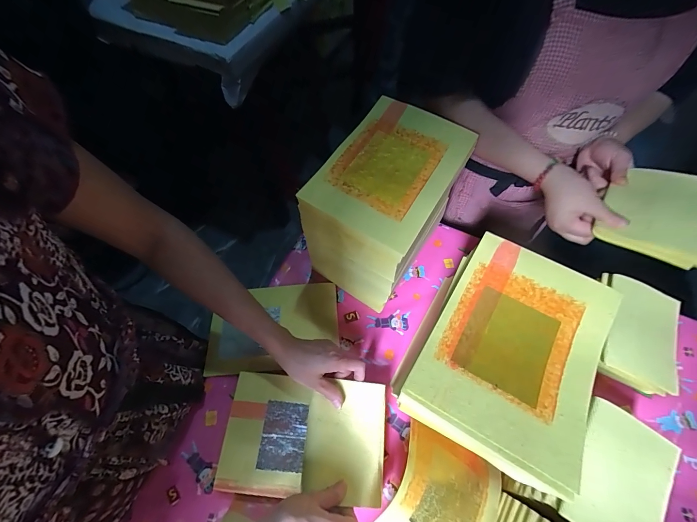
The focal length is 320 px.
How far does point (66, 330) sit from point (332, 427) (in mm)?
349

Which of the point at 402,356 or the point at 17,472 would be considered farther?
the point at 402,356

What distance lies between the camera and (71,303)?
252mm

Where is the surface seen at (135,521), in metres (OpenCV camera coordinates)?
(-0.303, 0.372, 0.454)

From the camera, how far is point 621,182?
1.486 ft

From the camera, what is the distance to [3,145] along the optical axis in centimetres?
20.8

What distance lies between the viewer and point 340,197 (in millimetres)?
415

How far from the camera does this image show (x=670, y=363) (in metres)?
0.478

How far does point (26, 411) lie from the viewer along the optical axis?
20.6 centimetres

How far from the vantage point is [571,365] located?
339mm

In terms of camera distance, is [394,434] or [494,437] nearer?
[494,437]

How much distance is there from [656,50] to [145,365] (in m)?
0.762

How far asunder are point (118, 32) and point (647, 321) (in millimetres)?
1458

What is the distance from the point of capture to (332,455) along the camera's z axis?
44.2 cm

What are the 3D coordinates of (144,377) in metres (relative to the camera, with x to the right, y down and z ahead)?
(-0.258, 0.148, 0.402)

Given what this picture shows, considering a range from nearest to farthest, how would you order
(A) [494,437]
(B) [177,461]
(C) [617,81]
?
(A) [494,437], (C) [617,81], (B) [177,461]

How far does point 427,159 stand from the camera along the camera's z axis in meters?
0.437

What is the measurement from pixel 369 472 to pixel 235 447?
19.4 centimetres

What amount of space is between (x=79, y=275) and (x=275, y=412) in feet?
1.089

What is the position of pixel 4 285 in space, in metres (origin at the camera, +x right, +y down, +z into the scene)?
(-0.211, 0.015, 0.195)

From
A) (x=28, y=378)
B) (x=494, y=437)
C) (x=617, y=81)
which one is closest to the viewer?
(x=28, y=378)

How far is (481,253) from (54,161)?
16.66 inches
